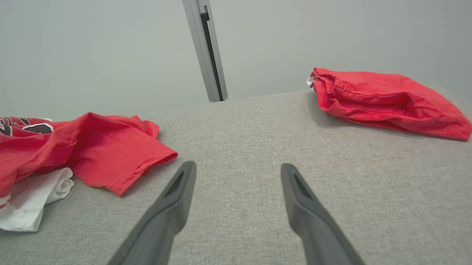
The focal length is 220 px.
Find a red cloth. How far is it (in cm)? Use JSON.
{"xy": [383, 101], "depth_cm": 23.3}
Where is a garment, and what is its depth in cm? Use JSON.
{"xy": [91, 145], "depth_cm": 26.5}
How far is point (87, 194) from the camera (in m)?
0.229
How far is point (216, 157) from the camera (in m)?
0.244
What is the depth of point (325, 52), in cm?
58.8
